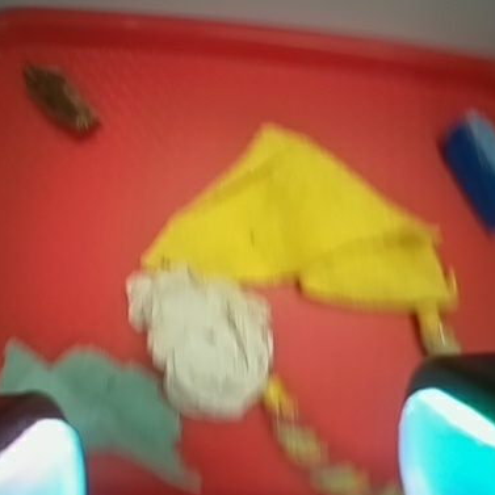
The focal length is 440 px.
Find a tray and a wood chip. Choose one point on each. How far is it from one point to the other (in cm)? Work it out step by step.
Tray: pixel (7, 255), depth ≈ 25.5 cm
Wood chip: pixel (62, 99), depth ≈ 25.8 cm
Gap across the image ≈ 10.0 cm
Depth gap = 25.8 - 25.5 = 0.3 cm
Straight-line distance = √(gap across the image² + depth gap²) = √(10.0² + 0.3²) = 10.0 cm
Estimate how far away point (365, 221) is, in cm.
25.3
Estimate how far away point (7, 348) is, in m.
0.244
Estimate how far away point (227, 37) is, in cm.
27.4
